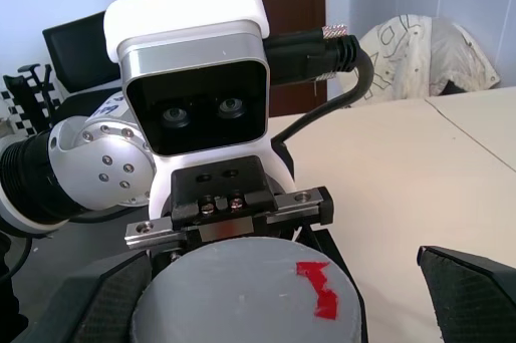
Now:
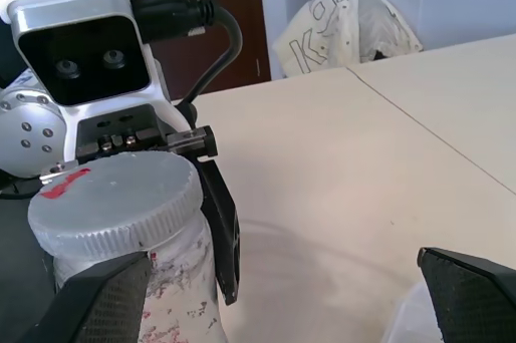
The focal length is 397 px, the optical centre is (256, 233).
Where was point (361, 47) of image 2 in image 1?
[432, 75]
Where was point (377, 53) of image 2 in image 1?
[449, 83]
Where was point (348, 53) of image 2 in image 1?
[417, 80]
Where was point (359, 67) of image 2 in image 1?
[439, 101]
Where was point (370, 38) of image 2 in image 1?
[442, 67]
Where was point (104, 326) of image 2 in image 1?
on the gripper
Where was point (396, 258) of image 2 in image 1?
hidden
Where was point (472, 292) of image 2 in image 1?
on the gripper
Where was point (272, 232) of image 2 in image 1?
hidden
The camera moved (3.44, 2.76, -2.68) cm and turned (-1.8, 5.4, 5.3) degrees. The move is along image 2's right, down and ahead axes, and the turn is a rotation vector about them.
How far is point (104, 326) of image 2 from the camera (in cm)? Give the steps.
Same point in image 1: it moves with the camera, so can't triangulate
Depth ~ 7.2 cm
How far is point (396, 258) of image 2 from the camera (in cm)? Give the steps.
Same point in image 1: hidden, so can't triangulate
Depth ~ 31.1 cm
